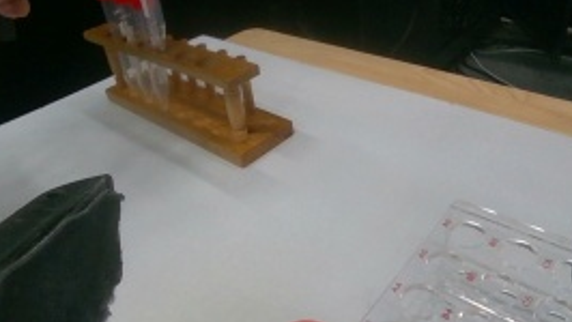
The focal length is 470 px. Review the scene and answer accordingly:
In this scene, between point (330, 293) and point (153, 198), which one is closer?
point (330, 293)

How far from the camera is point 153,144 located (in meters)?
0.47

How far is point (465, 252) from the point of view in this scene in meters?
0.22

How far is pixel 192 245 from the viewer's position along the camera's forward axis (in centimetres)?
34.2

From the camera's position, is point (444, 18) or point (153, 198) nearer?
point (153, 198)

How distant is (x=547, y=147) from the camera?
38.4 centimetres

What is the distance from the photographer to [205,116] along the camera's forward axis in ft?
1.54

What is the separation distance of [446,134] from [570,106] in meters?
0.15

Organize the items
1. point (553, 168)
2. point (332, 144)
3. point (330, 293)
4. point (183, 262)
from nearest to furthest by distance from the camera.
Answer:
1. point (330, 293)
2. point (183, 262)
3. point (553, 168)
4. point (332, 144)

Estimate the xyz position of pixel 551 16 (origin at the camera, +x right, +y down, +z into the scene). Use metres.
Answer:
(0.897, -0.490, 1.551)

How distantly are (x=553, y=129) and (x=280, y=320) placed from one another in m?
0.33

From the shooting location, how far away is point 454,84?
20.80 inches

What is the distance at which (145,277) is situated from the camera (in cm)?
32.2

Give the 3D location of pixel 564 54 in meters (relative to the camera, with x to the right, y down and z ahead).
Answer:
(1.107, -0.423, 1.822)

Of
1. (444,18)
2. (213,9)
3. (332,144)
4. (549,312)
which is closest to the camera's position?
(549,312)

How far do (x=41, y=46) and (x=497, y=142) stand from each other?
92.6 centimetres

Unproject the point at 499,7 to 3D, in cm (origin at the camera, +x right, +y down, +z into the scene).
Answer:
(91.9, -66.0, 198.1)

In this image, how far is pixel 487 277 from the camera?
20.5 centimetres

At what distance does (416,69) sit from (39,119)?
1.468ft

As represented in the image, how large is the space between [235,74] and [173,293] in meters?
0.17

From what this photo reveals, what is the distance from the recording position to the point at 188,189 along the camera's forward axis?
0.40 m

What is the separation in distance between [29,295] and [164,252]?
28.7cm

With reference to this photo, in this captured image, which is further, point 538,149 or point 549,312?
point 538,149
